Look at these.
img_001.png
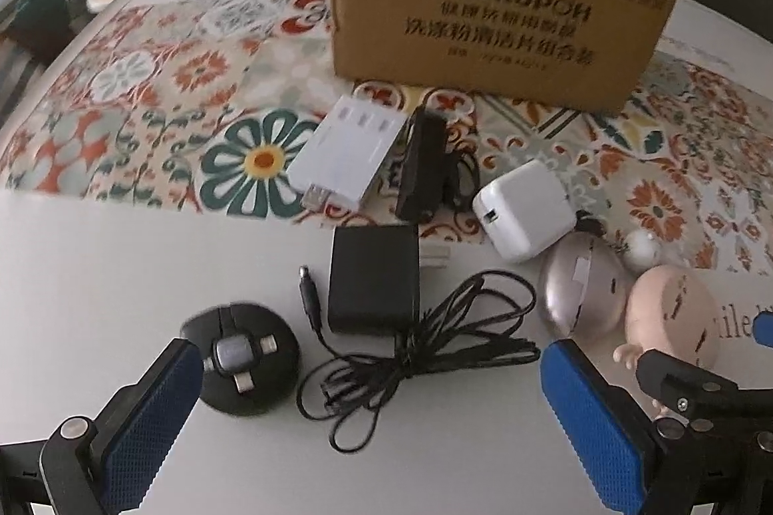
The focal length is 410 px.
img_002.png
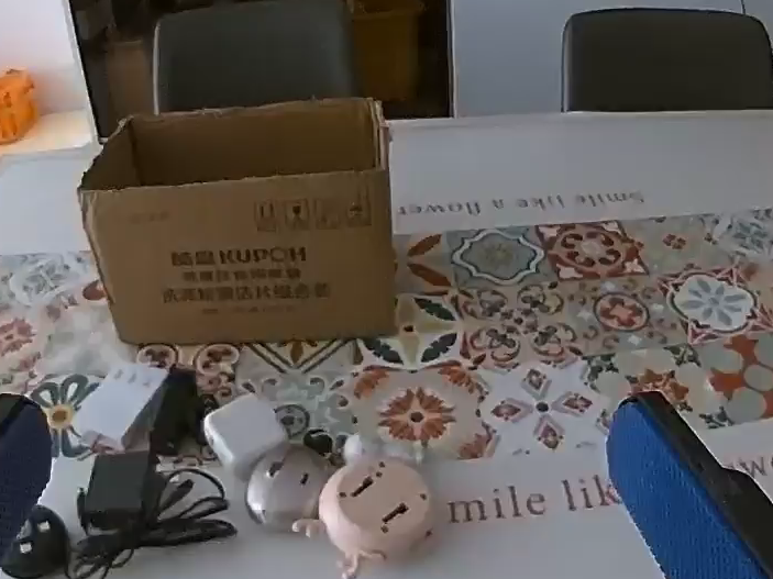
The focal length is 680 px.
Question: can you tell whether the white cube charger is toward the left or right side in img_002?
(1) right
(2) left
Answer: 2

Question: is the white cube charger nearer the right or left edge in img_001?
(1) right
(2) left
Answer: 1

